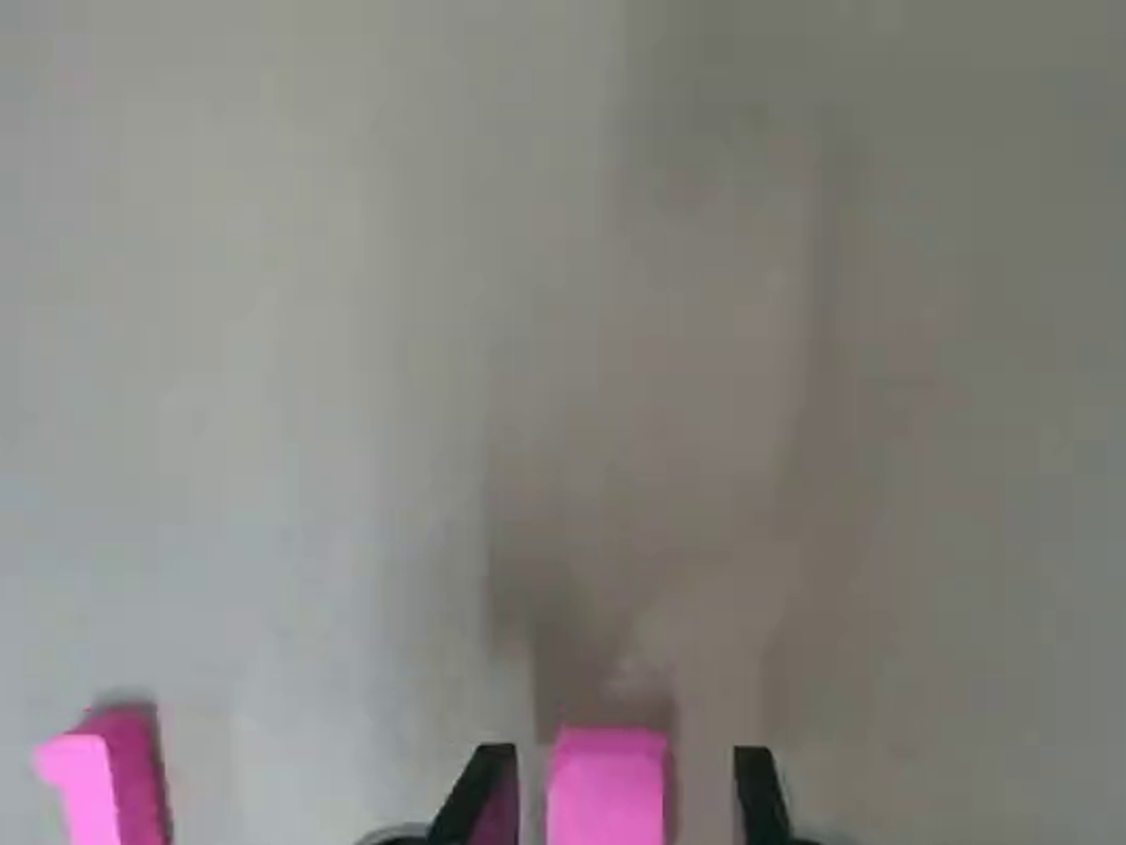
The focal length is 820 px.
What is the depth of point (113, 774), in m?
0.17
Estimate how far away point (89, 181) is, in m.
0.16
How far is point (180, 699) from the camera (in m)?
0.18
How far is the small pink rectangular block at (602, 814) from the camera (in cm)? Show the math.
Actual span ≈ 2.6 cm
Edge pixels: (545, 814), (672, 814)
Span in pixels = 672 - 545 = 127 px
Depth = focal length × actual span / span in pixels = 820 × 2.6 / 127 = 16.8 cm
